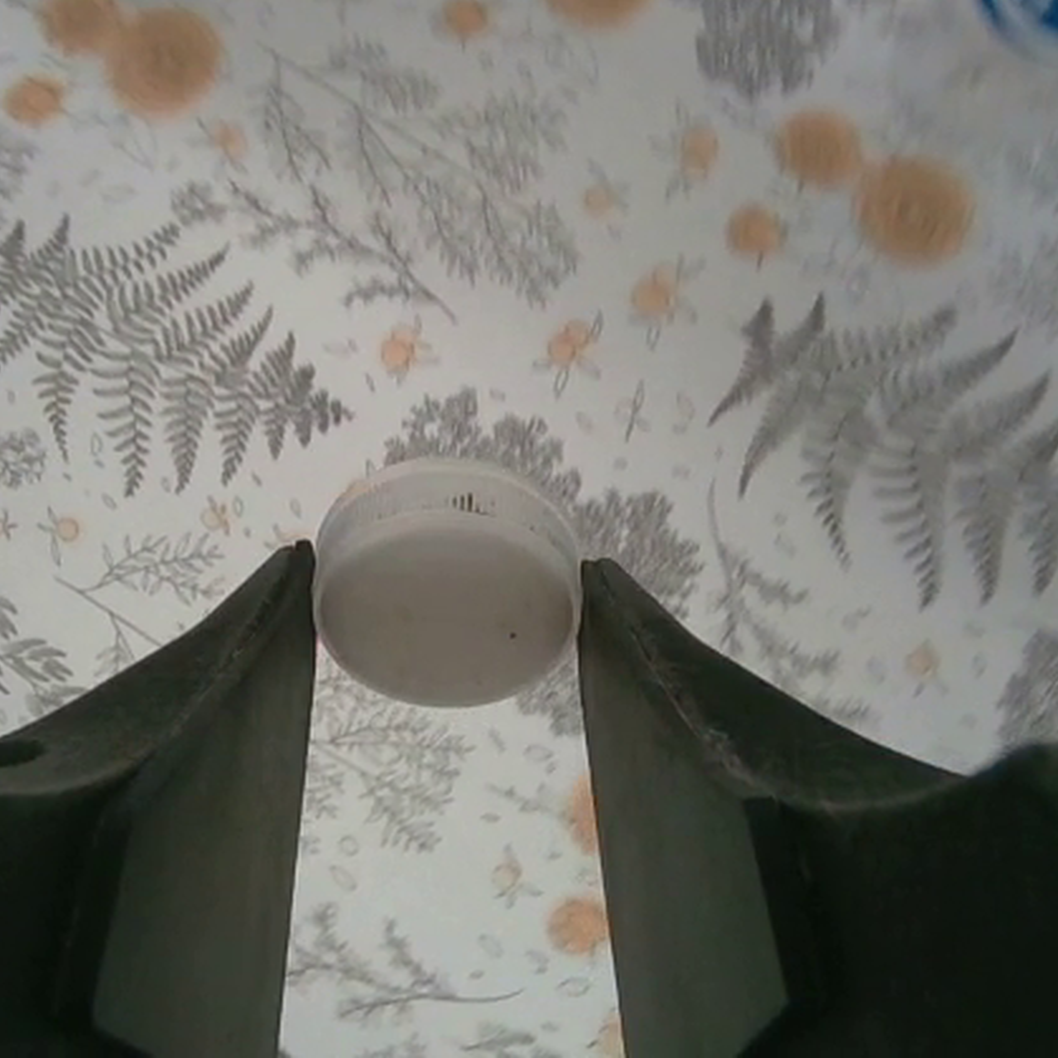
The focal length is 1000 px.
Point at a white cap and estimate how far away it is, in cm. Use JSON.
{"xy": [448, 564], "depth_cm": 13.7}
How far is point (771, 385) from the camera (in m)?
0.353
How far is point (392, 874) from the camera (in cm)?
34.6
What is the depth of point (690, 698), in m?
0.090
